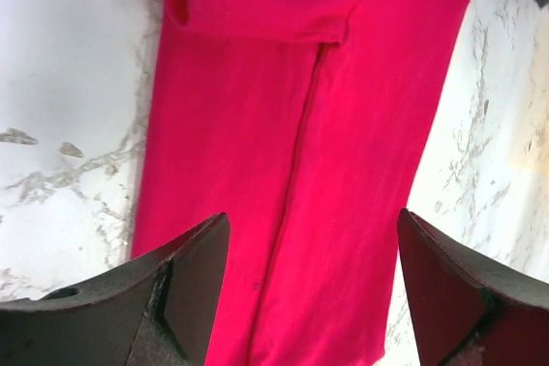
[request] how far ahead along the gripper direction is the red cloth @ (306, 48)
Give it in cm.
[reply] 11.4 centimetres
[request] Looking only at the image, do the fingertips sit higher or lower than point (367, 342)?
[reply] higher
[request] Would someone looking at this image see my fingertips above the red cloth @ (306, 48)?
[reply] no
